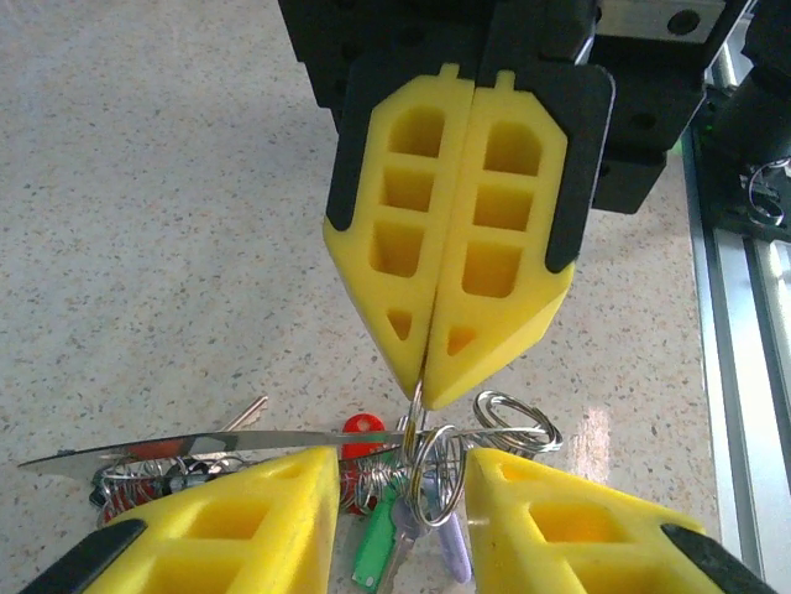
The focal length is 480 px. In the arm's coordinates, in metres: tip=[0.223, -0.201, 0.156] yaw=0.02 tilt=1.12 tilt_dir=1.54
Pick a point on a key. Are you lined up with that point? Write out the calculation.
Key: at (399, 551)
Where the gripper would land if lowered straight down: (372, 572)
Error right in the image ≈ 0.012 m
Error up in the image ≈ 0.009 m
Image right, in the arm's axes = (cos(yaw), sin(yaw)) = (cos(0.02), sin(0.02)) = (1.000, 0.020)
Image up, in the arm's axes = (-sin(yaw), cos(yaw)) = (-0.020, 1.000)
Move = error right × image right + error up × image up = 0.012 × (1.000, 0.020) + 0.009 × (-0.020, 1.000) = (0.012, 0.009) m
New position = tip + move = (0.223, -0.201) + (0.012, 0.009) = (0.235, -0.192) m
Length of the move = √(0.012² + 0.009²) = 0.015 m
Lined up (within 0.02 m)? 0.015 < 0.02, so yes
